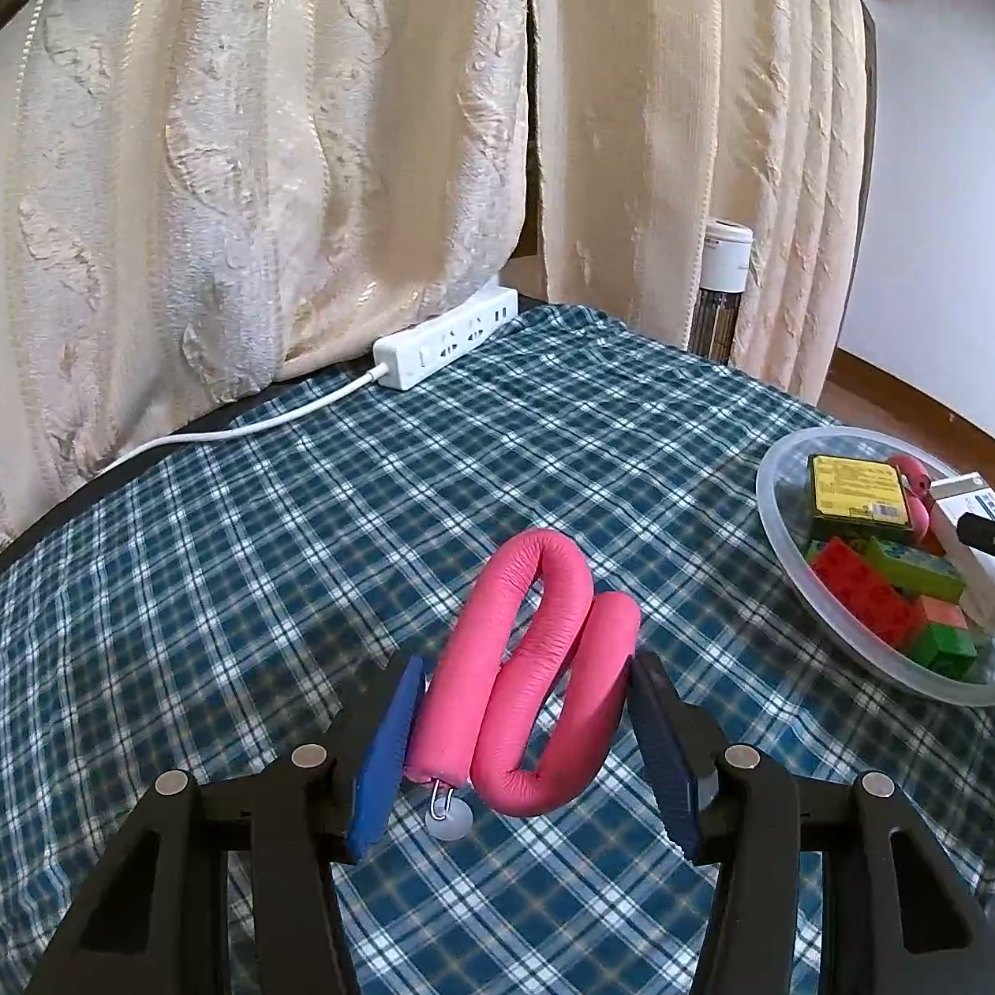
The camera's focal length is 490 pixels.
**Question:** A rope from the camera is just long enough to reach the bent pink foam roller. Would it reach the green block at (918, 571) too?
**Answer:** no

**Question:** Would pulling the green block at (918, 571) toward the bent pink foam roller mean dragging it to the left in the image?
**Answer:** yes

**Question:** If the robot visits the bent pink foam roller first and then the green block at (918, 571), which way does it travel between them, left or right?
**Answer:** right

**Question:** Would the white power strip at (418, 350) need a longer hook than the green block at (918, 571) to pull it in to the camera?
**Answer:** yes

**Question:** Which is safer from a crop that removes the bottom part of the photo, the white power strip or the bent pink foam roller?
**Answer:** the white power strip

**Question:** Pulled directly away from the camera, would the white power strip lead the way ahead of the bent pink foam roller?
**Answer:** yes

